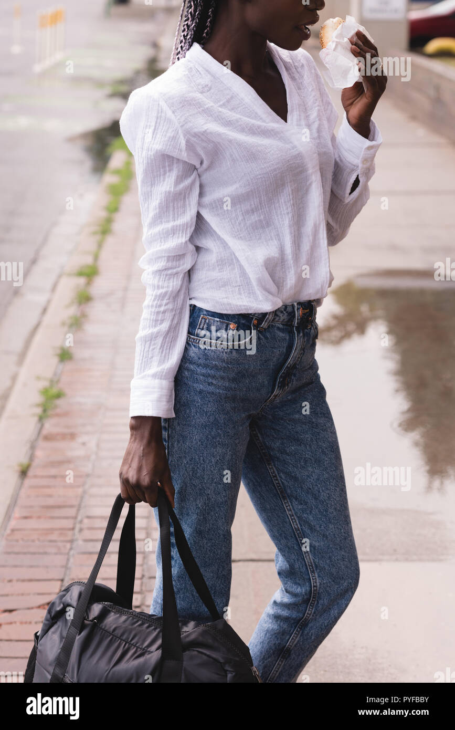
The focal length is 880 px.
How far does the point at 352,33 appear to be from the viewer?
2.03m

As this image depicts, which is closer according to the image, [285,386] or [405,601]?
[285,386]

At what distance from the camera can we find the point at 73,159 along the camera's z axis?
10.9 meters

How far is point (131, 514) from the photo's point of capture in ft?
6.42

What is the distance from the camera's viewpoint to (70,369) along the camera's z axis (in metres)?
5.15

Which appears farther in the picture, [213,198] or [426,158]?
[426,158]

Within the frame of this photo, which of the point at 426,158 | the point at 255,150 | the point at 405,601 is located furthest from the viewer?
the point at 426,158

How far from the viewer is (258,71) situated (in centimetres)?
197

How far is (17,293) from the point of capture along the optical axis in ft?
22.1

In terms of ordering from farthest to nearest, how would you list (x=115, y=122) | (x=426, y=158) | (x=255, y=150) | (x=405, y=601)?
(x=115, y=122), (x=426, y=158), (x=405, y=601), (x=255, y=150)

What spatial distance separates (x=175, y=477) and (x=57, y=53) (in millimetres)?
21018

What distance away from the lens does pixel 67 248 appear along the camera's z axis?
7770mm

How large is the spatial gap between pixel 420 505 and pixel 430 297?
261 cm

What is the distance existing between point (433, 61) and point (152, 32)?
15517 mm

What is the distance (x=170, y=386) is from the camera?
1.88 meters

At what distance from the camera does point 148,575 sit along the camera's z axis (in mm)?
3318

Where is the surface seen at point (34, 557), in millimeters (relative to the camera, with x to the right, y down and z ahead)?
(-751, 750, 3432)

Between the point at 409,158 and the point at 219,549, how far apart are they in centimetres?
888

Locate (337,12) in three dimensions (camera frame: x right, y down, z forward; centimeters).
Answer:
(263, -843, 2108)

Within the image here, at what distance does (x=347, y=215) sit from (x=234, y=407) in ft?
2.02

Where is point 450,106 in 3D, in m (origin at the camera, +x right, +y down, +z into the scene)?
(2.80, -3.26, 11.08)

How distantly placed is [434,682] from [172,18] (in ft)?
102

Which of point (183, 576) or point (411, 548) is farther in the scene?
point (411, 548)
